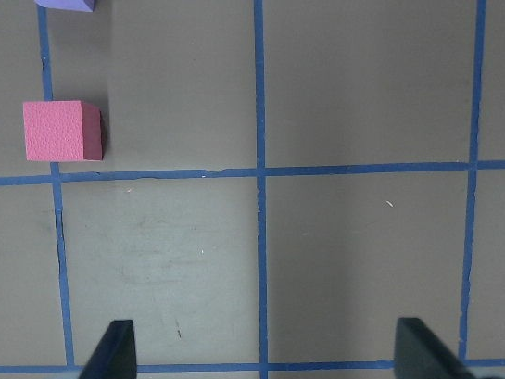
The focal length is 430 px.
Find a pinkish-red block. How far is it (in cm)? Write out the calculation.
Position in the image: (62, 129)
Endpoints: (25, 132), (100, 130)
Span in the image = √((100 − 25)² + (132 − 130)²) = 75 px
Physical span ≈ 7.6 cm
Distance from the camera = focal length × physical span / span in the image = 430 × 7.6 / 75 = 43.6 cm
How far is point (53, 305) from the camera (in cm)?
52.9
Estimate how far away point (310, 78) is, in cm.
48.4
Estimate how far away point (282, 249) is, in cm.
51.2
